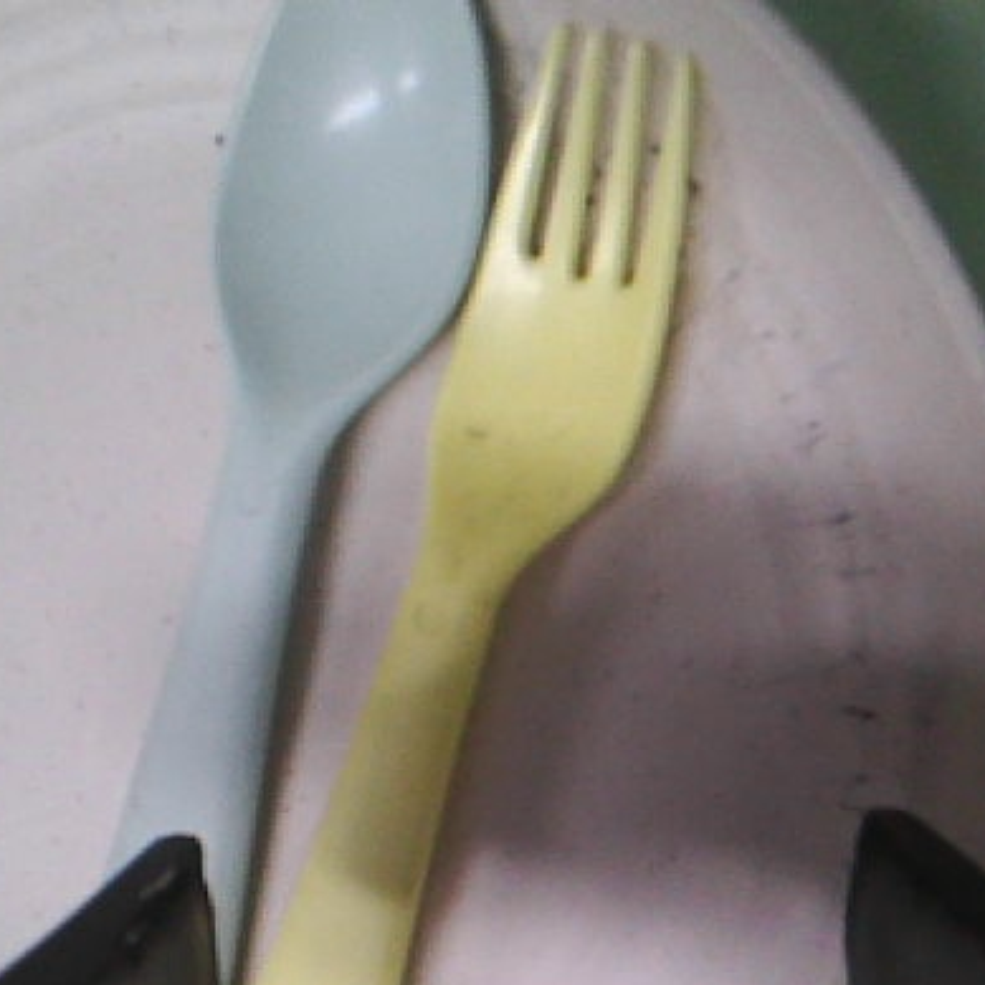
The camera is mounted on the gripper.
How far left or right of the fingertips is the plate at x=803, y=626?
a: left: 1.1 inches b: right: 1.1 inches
b

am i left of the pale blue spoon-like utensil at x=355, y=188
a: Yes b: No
b

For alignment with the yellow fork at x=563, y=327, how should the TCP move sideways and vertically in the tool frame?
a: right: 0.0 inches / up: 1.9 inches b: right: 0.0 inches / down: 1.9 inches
a

